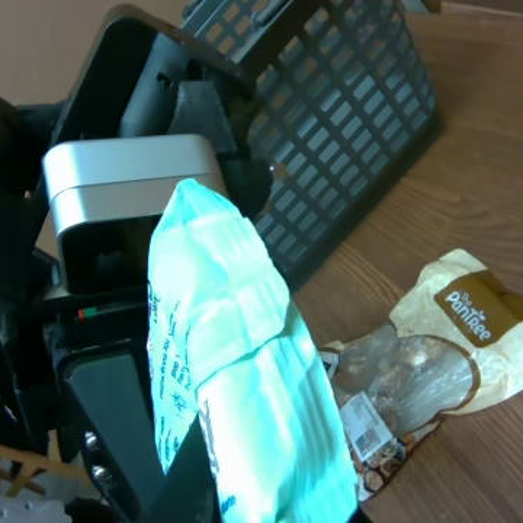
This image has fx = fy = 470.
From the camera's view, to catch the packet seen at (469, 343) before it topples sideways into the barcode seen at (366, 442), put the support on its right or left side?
left
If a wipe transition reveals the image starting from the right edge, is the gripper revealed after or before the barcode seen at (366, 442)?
after
